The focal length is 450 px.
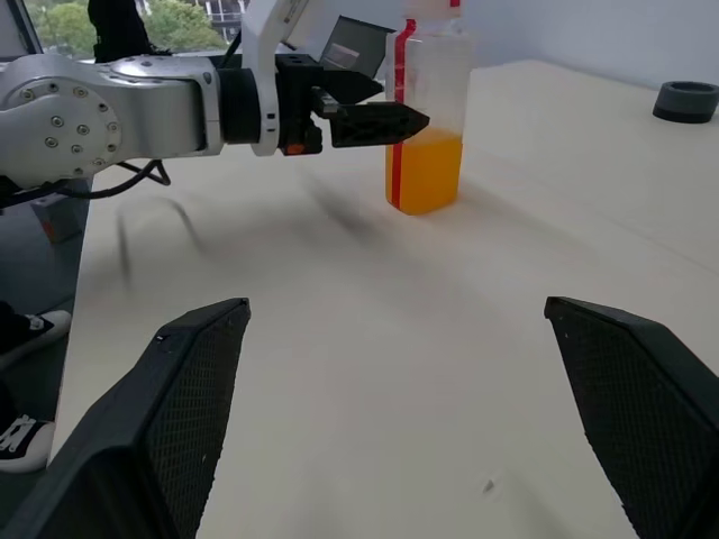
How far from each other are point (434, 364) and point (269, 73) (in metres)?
0.21

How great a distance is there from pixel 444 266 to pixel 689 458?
0.25 m

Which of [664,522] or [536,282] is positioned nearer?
[664,522]

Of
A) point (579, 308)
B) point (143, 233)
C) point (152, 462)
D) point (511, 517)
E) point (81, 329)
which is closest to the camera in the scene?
point (152, 462)

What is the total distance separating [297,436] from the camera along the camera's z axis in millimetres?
200

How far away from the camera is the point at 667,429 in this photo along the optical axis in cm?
6.5

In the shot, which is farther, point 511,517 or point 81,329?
point 81,329

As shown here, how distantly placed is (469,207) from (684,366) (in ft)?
1.06

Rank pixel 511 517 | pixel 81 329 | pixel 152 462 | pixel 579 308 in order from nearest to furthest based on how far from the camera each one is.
pixel 152 462, pixel 579 308, pixel 511 517, pixel 81 329

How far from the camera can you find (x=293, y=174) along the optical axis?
1.449 ft

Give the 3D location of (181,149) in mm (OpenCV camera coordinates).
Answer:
(-115, -80, 289)

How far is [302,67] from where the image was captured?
29.2 cm

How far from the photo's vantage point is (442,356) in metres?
0.24

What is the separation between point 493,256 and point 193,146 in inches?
8.66

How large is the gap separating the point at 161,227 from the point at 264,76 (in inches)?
6.19

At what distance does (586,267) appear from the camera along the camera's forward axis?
301 mm

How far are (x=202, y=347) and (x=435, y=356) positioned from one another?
180 millimetres

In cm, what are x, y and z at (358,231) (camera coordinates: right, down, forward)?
(0.3, -3.1, 34.6)

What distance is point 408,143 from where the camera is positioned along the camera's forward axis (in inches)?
13.23

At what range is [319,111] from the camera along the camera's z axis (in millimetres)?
290

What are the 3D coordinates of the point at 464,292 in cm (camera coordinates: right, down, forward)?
(6.9, 1.4, 28.2)

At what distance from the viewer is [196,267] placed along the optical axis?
311 mm
